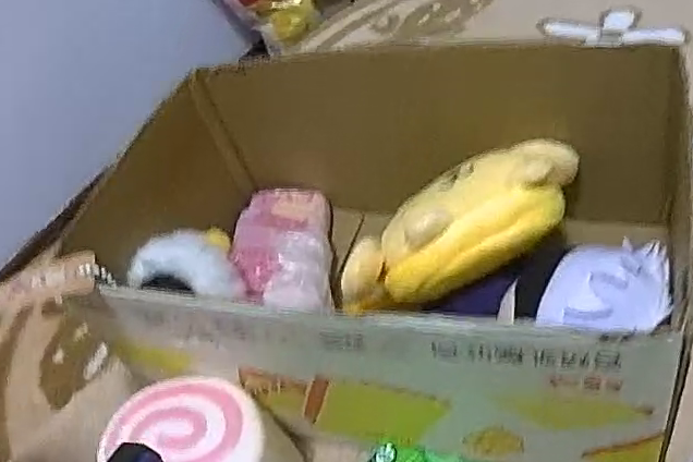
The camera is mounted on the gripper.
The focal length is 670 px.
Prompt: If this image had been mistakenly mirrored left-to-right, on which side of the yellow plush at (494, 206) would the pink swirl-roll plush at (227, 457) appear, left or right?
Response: right

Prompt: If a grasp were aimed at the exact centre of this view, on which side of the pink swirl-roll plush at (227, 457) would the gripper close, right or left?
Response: right

